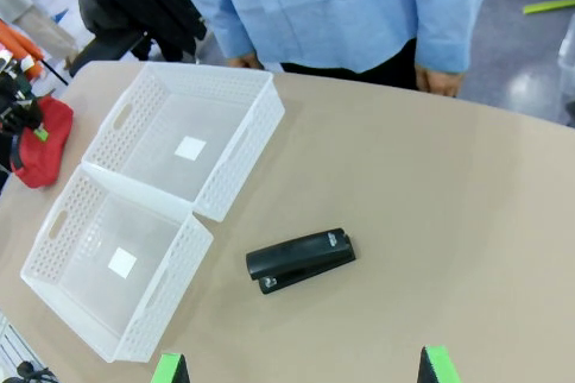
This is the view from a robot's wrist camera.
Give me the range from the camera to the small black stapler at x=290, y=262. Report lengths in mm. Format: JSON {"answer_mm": 464}
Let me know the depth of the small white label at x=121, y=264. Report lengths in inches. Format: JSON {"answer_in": 24.3}
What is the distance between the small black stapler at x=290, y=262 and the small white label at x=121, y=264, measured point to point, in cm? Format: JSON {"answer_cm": 30.3}
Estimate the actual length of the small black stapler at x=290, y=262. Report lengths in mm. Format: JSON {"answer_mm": 112}
